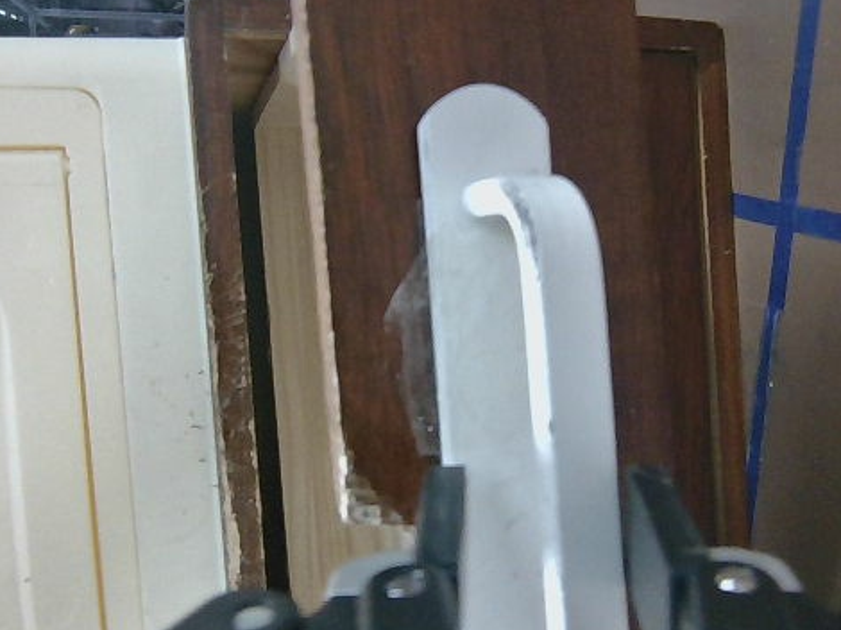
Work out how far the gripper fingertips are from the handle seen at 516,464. The distance separating the handle seen at 516,464 from the fingertips is 0.4 inches.
